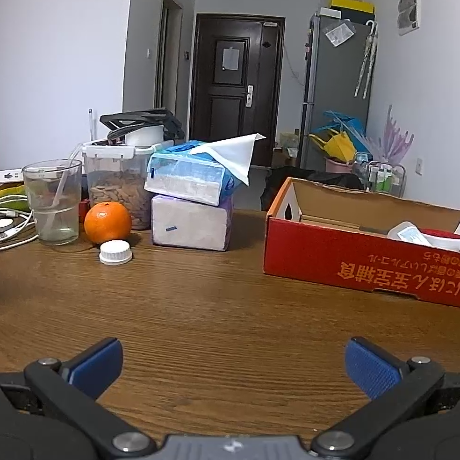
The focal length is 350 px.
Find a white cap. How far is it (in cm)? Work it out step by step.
Position in the image: (116, 252)
Opposite edges: (99, 252), (132, 252)
Apparent size = 132 - 99 = 33 px
Real size ≈ 4.0 cm
Distance from the camera = focal length × real size / apparent size = 350 × 4.0 / 33 = 42.4 cm
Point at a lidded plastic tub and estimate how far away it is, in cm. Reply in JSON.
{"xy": [117, 186], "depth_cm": 48.3}
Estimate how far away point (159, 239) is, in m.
0.458
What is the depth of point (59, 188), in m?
0.411
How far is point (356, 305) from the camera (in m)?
0.361
